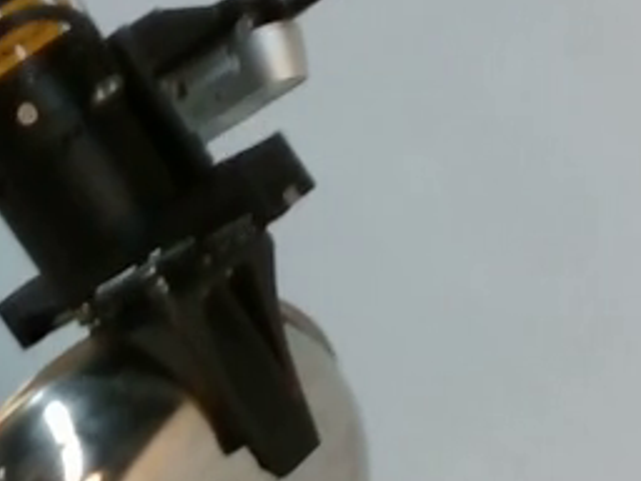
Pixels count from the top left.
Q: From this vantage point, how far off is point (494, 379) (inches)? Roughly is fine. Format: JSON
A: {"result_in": 26}
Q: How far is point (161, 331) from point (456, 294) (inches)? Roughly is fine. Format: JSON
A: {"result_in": 11}
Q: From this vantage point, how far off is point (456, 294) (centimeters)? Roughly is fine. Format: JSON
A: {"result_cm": 68}
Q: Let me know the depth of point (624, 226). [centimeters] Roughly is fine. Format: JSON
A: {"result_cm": 64}
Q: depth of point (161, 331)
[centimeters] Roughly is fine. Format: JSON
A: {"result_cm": 42}
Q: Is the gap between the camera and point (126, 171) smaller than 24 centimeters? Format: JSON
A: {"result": false}
